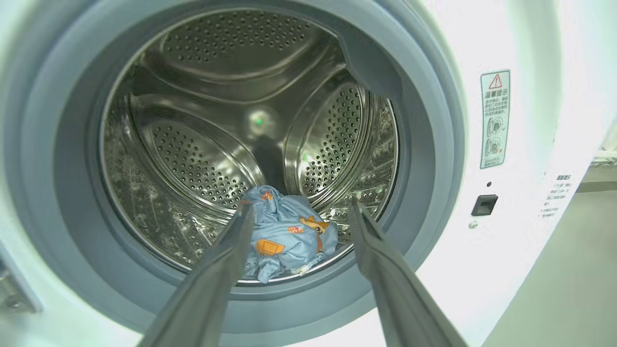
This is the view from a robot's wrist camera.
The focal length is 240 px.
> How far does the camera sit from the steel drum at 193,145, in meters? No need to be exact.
About 0.43 meters
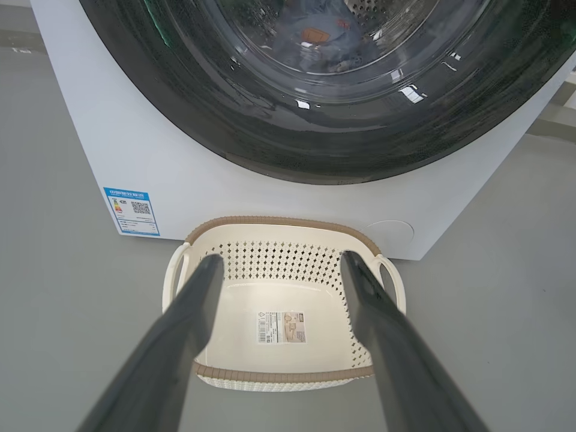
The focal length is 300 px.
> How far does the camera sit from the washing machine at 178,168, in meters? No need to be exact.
About 0.40 meters
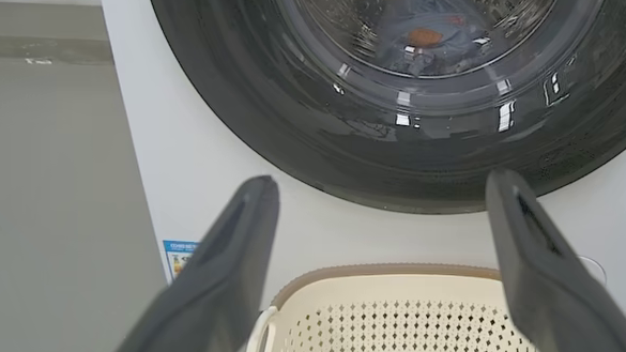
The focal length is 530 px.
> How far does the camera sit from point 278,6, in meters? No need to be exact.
About 0.45 meters
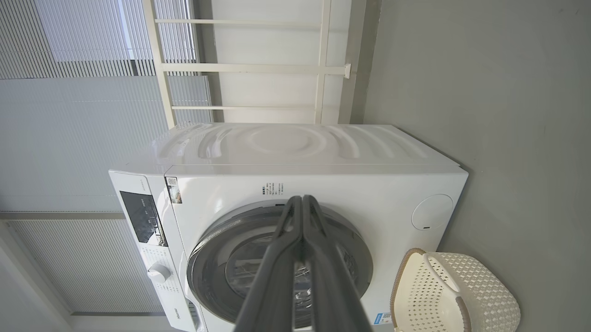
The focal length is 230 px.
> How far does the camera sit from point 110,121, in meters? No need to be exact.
About 1.16 meters
